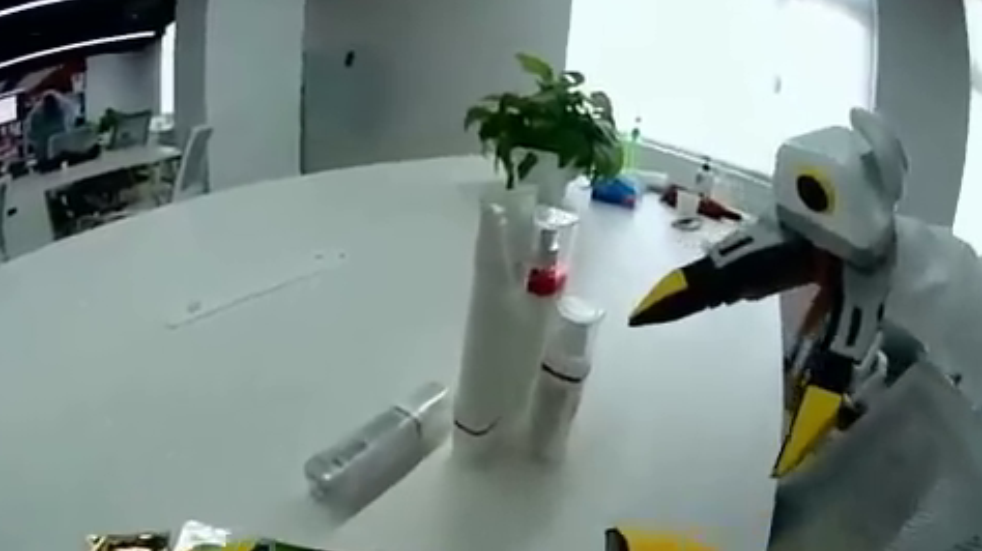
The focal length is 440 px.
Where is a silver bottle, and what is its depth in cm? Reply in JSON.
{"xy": [378, 444], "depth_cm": 28.0}
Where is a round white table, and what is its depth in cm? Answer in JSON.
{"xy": [94, 398], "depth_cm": 31.9}
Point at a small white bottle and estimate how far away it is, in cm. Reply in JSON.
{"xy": [562, 378], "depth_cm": 26.2}
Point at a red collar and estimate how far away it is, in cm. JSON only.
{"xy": [545, 282], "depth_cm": 27.1}
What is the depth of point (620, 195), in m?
1.110
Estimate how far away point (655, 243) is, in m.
0.830
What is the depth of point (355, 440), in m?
0.278
